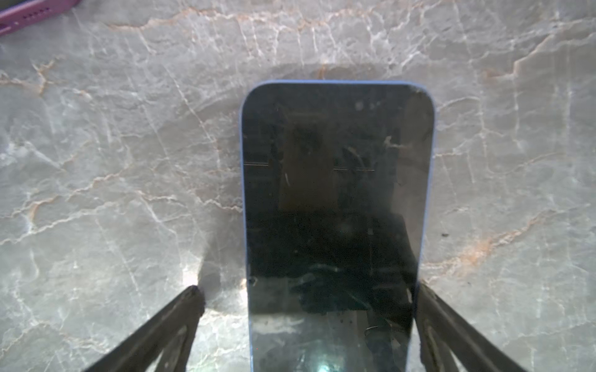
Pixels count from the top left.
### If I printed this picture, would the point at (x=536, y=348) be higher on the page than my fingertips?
No

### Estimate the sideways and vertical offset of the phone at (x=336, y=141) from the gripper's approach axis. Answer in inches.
Right 0.5 in, up 2.5 in

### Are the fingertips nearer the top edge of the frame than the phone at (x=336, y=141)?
No

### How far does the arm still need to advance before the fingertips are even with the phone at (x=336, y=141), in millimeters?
13 mm

